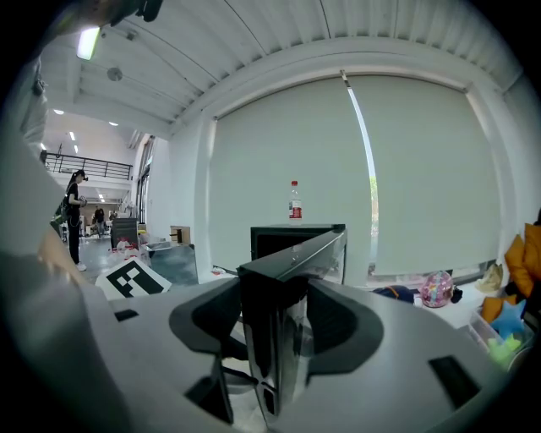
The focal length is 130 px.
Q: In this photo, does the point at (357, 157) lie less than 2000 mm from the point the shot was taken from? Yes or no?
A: Yes.
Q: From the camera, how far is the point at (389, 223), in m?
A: Approximately 0.770 m.
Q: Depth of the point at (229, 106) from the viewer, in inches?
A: The point at (229, 106) sits about 53.2 in away.
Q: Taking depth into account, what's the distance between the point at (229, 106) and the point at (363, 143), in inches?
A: Best guess: 66.5 in.
